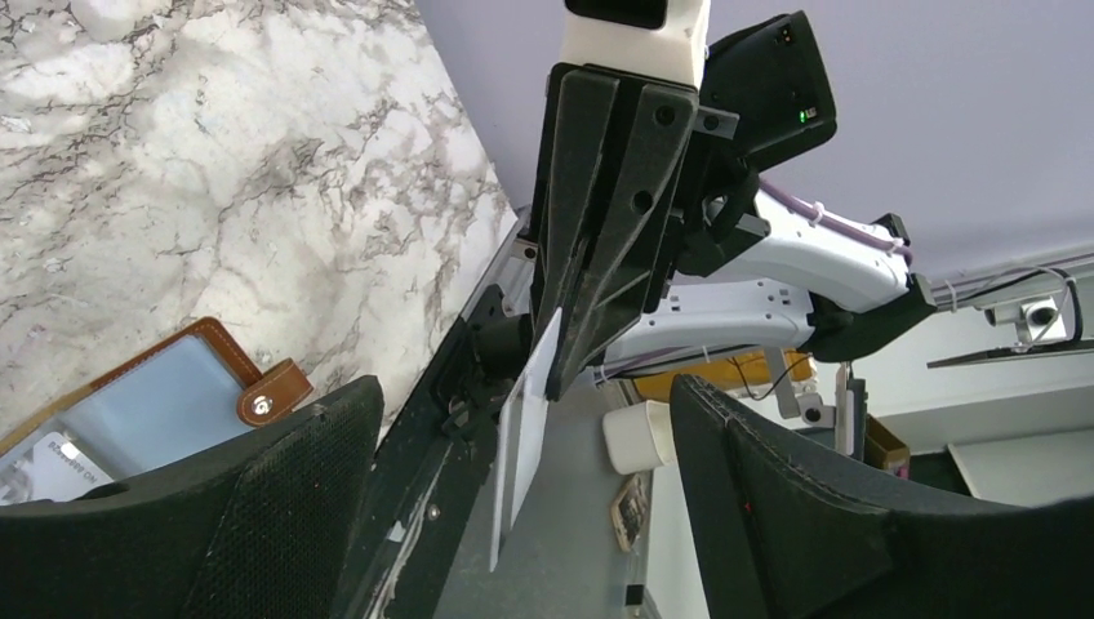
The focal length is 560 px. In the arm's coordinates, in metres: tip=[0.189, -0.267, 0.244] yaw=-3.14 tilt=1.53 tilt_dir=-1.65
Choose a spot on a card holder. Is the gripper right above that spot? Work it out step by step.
Card holder: at (187, 393)
Spot straight below the gripper: (35, 502)
Offset right in the picture ~ 0.020 m
Offset up in the picture ~ 0.051 m
Picture right, in the arm's axes = (cos(yaw), sin(yaw)) = (cos(-3.14), sin(-3.14)) = (-1.000, -0.002)
Picture up, in the arm's axes = (-sin(yaw), cos(yaw)) = (0.002, -1.000)
Move = offset right * picture right + offset up * picture up = 0.020 * (-1.000, -0.002) + 0.051 * (0.002, -1.000) = (-0.020, -0.051) m
Target = tip + move = (0.189, -0.267) + (-0.020, -0.051) = (0.169, -0.318) m
Distance to move = sqrt((-0.020)**2 + (-0.051)**2) = 0.055 m
Lined up (within 0.02 m)? 0.055 >= 0.02, so no
